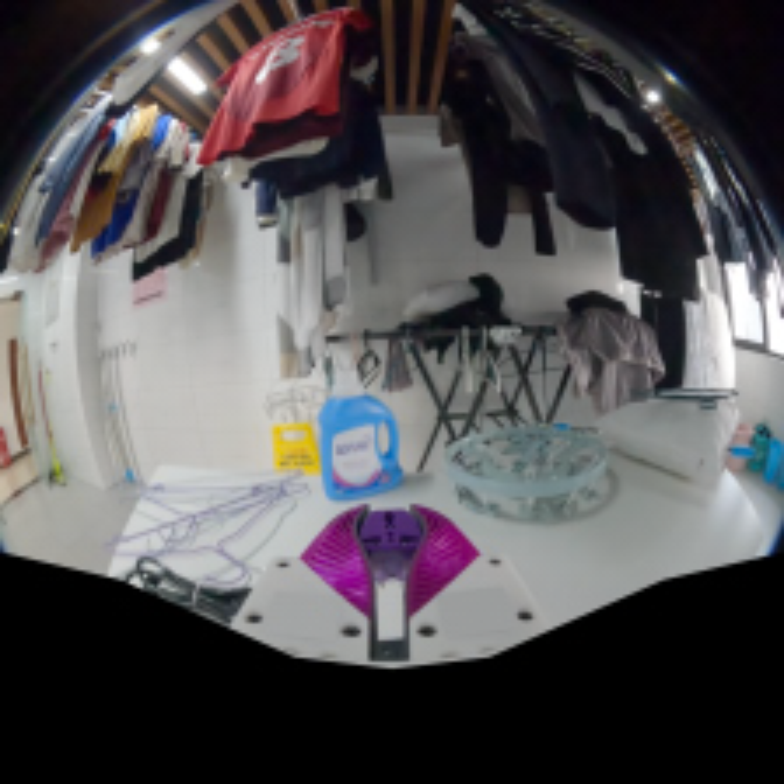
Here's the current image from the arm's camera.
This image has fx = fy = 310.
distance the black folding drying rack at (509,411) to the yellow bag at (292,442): 117.8 cm.
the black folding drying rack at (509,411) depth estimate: 162.9 cm.
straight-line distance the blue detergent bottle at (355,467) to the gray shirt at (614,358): 108.0 cm.
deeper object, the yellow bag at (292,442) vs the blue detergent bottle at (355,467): The yellow bag.
